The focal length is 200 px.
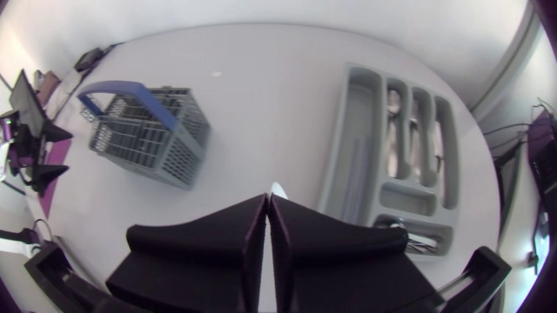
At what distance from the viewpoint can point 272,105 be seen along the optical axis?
41.1 centimetres

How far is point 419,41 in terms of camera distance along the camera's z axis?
0.456 meters

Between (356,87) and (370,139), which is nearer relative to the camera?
(370,139)

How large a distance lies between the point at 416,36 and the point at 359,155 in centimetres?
50.8

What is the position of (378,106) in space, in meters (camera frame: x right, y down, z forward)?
(0.216, -0.080, 0.350)

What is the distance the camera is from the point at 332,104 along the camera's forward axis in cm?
39.9

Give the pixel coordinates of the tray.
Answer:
[335,165]

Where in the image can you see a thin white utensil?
(278, 189)

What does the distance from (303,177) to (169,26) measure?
787mm

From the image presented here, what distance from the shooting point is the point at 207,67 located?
0.491 metres

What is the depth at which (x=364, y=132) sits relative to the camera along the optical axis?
0.362 m

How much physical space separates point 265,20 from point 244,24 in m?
0.075

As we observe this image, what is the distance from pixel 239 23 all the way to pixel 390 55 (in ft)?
1.667

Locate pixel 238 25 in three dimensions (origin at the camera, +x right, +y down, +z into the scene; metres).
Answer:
(-0.108, -0.413, 0.580)

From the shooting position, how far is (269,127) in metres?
0.388

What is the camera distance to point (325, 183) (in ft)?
0.942

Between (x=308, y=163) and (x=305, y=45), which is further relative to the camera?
(x=305, y=45)

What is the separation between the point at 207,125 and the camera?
0.383 meters

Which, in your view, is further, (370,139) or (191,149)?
(370,139)
